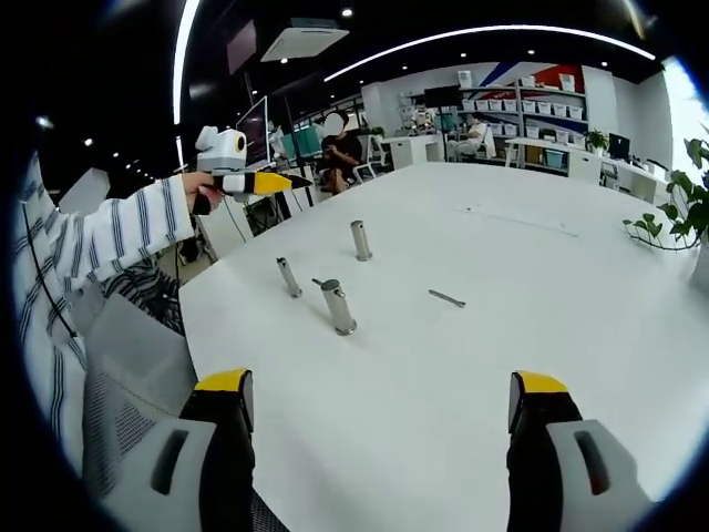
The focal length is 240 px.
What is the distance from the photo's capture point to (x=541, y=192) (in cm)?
52.1

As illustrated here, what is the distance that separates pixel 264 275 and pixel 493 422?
1.379 feet

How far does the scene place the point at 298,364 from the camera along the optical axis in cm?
23.2

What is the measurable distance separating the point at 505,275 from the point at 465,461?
23.9 centimetres

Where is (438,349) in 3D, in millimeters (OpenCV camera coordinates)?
(68, 77, 214)

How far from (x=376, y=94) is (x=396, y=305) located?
20.142 ft

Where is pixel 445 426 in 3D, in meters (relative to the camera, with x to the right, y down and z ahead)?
(0.061, 0.122, 0.149)

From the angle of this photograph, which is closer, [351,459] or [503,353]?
[351,459]

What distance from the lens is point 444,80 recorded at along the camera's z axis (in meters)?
3.85

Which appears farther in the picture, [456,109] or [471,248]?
[456,109]

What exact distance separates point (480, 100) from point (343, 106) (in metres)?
3.31

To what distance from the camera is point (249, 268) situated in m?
0.45

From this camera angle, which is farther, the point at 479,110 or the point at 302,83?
the point at 479,110

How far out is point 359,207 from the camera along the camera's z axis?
0.62 metres

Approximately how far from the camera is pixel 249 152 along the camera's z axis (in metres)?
0.71

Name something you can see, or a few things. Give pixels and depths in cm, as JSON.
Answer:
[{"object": "loose cotter pin", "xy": [449, 298], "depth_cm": 26.9}, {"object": "back pin", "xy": [360, 239], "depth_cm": 36.5}]

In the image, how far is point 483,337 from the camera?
0.21 metres

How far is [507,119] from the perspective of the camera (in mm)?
3451
